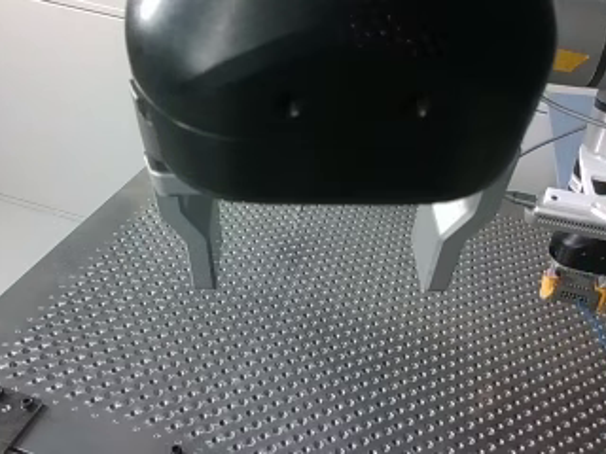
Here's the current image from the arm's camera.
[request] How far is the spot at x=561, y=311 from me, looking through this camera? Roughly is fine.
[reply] Around 774 mm.
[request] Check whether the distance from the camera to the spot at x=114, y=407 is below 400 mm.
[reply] No.
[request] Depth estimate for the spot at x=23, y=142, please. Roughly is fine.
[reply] Around 1894 mm.
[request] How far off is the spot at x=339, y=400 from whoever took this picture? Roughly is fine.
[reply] Around 578 mm.
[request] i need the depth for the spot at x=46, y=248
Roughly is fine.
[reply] Around 1892 mm.
